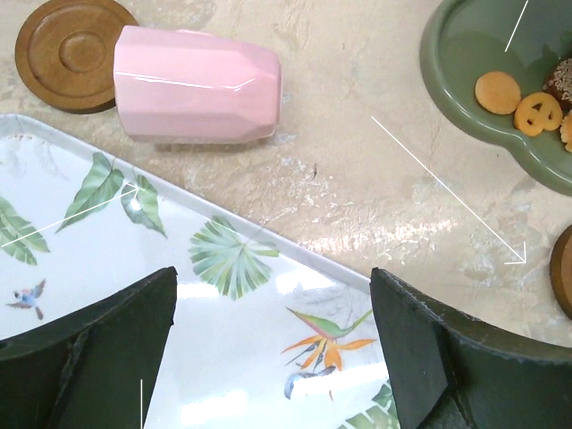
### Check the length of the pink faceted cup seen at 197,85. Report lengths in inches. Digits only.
4.4

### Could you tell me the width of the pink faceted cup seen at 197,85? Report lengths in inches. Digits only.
3.1

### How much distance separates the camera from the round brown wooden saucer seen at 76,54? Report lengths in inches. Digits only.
12.0

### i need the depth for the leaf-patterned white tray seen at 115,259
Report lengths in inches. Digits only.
11.1

